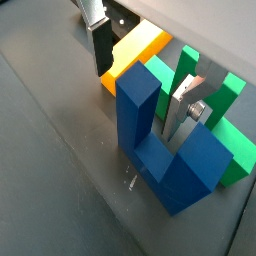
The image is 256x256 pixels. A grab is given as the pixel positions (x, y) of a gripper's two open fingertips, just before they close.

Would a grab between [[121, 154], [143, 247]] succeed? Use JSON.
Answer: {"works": false, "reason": "misses"}

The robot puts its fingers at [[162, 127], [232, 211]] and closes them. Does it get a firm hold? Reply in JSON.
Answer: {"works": true}

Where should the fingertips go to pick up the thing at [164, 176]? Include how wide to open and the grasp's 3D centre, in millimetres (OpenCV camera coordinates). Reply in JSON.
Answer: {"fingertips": [[175, 116], [182, 240]], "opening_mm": 84, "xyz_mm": [48, 28, 139]}

